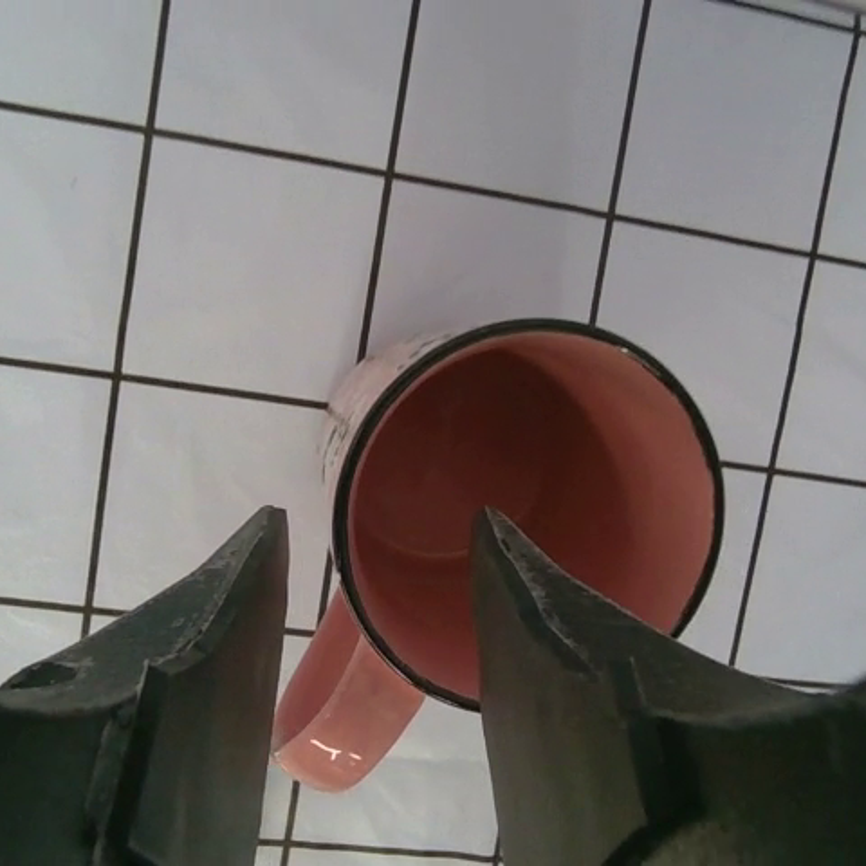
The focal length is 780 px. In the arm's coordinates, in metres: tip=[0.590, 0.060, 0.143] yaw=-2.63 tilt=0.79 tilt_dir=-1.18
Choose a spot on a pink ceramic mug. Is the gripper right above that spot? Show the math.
Pink ceramic mug: at (524, 415)
Spot straight below the gripper: (343, 447)
Offset right in the picture ≈ 0.063 m
Offset up in the picture ≈ 0.010 m
Picture right, in the arm's axes = (cos(yaw), sin(yaw)) = (cos(-2.63), sin(-2.63)) = (-0.872, -0.490)
Picture up, in the arm's axes = (-sin(yaw), cos(yaw)) = (0.490, -0.872)
Move = offset right * picture right + offset up * picture up = 0.063 * (-0.872, -0.490) + 0.010 * (0.490, -0.872) = (-0.050, -0.040) m
Target = tip + move = (0.590, 0.060) + (-0.050, -0.040) = (0.540, 0.020) m
Length of the move = sqrt((-0.050)^2 + (-0.040)^2) = 0.064 m
Lined up (within 0.02 m)? 0.064 >= 0.02, so no
